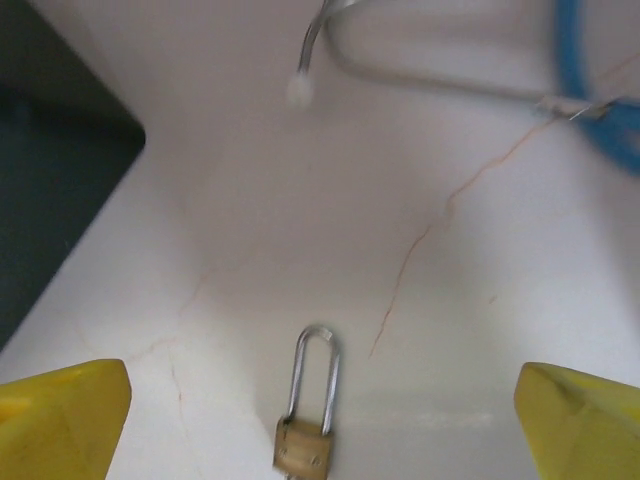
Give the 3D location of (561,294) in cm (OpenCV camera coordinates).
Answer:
(10.5, 2.4, 16.9)

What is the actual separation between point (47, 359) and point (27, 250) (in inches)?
3.93

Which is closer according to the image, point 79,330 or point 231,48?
point 231,48

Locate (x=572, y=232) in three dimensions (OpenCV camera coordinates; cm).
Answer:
(10.8, -0.3, 16.6)

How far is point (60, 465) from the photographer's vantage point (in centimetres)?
7.2

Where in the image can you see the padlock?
(302,448)

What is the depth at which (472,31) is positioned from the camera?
0.171 m

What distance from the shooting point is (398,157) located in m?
0.186

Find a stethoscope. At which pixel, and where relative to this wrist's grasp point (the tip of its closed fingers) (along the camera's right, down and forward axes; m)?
(402,78), offset (0.038, -0.109, 0.089)

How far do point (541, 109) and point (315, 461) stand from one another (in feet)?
0.652

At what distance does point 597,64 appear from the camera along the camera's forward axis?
0.513 ft

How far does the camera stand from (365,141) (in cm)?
19.1

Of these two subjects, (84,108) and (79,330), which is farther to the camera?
(79,330)

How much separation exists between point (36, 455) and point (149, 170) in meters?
0.191

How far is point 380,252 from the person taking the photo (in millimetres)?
193

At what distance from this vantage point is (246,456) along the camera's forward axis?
0.226 meters

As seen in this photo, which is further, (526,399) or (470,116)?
(470,116)

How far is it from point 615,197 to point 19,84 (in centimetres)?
24.1

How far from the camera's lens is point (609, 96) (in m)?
0.155
